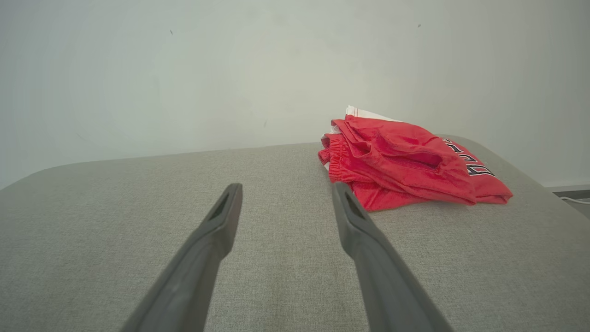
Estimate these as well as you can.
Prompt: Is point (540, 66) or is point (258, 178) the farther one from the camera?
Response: point (540, 66)

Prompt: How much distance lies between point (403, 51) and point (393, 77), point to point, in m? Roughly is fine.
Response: 0.06

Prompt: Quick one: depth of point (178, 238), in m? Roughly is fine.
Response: 0.25

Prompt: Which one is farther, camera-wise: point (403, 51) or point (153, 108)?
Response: point (153, 108)

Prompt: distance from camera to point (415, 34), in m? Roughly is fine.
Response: 0.48

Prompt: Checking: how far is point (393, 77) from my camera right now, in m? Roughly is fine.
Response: 0.52

